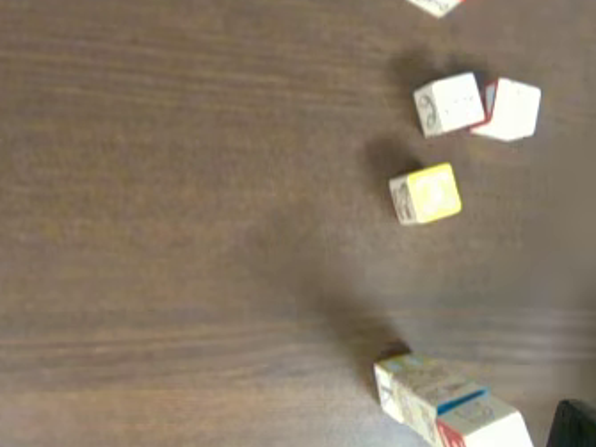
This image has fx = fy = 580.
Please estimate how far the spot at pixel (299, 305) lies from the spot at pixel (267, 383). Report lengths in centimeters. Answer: 5.3 centimeters
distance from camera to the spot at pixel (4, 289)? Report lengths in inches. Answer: 13.0 inches
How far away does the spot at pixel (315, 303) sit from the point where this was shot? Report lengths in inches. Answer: 14.7 inches
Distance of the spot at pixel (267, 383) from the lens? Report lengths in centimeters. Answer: 36.5 centimeters
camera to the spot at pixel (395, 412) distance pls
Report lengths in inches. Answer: 14.7 inches
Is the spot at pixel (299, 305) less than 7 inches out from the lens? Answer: no
